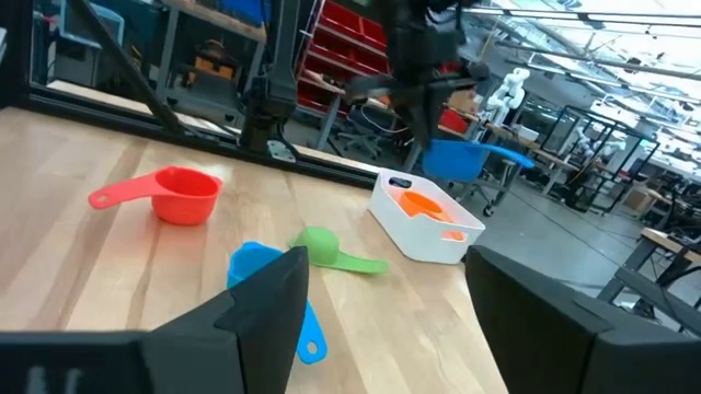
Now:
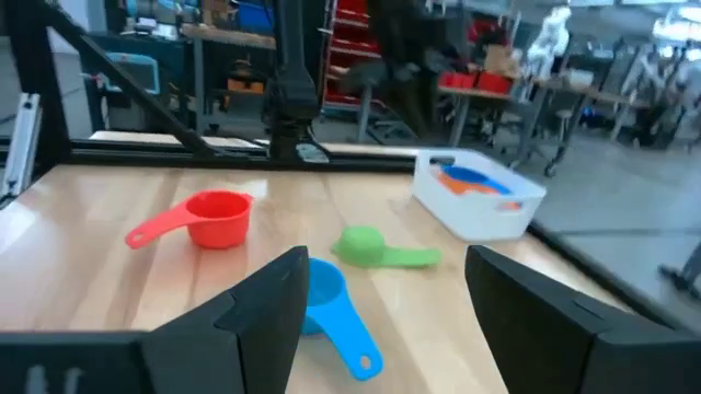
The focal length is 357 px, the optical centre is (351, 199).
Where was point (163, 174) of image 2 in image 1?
[128, 141]
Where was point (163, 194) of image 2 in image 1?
[126, 160]
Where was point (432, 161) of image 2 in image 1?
[390, 181]
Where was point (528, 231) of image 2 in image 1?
[462, 261]
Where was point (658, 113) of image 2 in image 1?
[584, 178]
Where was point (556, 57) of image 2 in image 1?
[511, 110]
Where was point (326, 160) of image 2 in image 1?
[293, 160]
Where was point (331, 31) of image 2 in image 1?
[312, 35]
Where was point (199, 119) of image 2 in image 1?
[160, 91]
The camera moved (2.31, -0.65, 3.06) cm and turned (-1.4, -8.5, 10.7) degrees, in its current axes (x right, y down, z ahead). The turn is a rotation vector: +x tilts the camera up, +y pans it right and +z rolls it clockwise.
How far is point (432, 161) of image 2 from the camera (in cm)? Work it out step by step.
In image 1: (390, 181)
Lens distortion: small
Corrected for the turn = (390, 181) rotated by (1.4, 8.5, -10.7) degrees = (440, 160)
Disparity in x = 440 - 432 = 8 px, too small to triangulate
Depth by eye: about 64.5 cm
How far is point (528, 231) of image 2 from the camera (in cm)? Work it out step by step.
In image 1: (462, 261)
Lens distortion: small
Corrected for the turn = (462, 261) rotated by (1.4, 8.5, -10.7) degrees = (532, 228)
Disparity in x = 532 - 528 = 4 px, too small to triangulate
Depth by eye: about 56.2 cm
